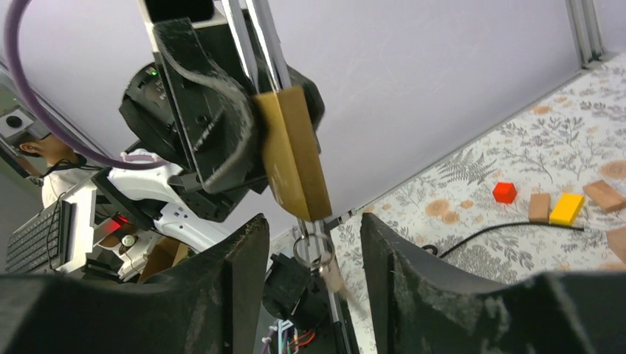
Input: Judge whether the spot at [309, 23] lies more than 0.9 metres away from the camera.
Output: No.
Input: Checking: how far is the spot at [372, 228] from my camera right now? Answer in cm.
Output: Maybe 12 centimetres.
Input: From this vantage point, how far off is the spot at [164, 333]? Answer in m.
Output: It's 0.05 metres away.
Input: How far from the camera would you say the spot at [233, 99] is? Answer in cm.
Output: It's about 12 centimetres away.
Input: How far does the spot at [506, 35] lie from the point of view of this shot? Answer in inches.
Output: Looks like 27 inches.
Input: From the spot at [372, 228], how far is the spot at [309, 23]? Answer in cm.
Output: About 61 centimetres.
